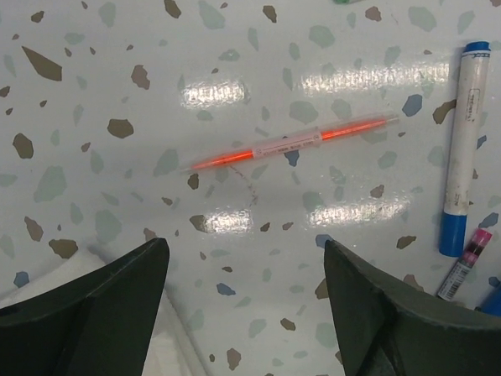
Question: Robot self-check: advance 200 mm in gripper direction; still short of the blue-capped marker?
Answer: No.

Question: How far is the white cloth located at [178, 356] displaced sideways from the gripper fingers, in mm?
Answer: left 55

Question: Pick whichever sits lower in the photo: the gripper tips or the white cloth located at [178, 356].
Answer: The white cloth located at [178, 356].

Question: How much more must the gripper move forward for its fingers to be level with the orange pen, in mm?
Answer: 91

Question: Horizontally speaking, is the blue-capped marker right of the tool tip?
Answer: Yes.

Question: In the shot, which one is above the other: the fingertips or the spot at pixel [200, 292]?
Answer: The fingertips.

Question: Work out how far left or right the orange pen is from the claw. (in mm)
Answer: right 31

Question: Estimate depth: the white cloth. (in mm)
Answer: 243

